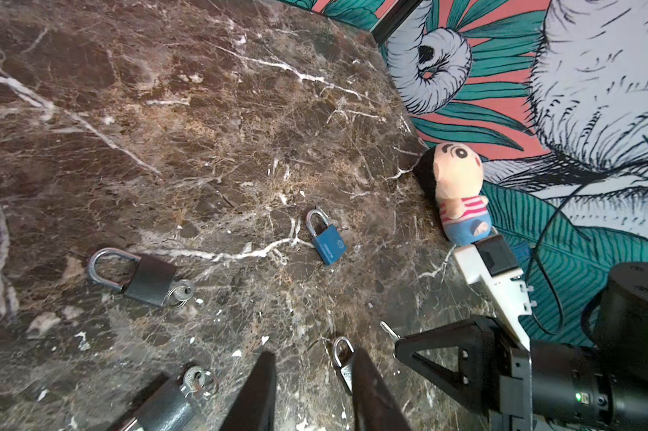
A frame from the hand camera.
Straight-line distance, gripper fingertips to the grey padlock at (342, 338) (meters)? 0.242 m
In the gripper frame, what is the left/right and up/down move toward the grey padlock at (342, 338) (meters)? 0.038 m to the right, then 0.181 m down
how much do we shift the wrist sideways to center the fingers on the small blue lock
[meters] 0.025 m to the right
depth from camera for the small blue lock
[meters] 0.337 m
